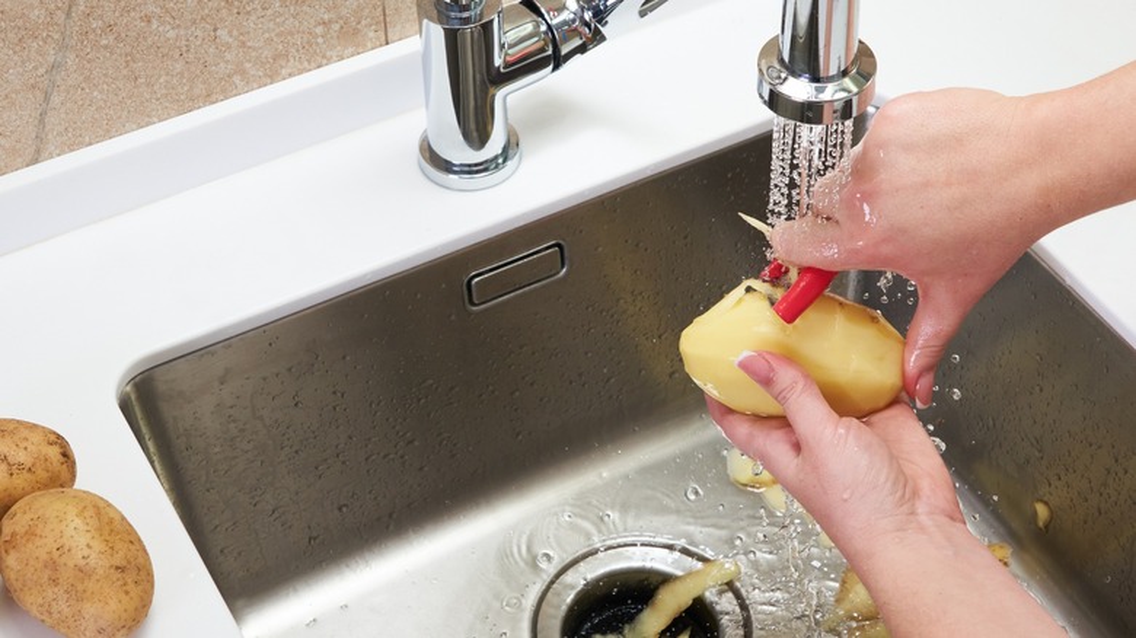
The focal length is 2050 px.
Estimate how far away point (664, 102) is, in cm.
113.3
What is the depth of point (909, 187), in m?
0.95
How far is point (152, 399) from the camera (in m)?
1.02
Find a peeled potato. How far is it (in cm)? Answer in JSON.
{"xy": [807, 341], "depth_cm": 97.1}
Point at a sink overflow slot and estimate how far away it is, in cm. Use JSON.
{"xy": [516, 274], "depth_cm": 109.6}
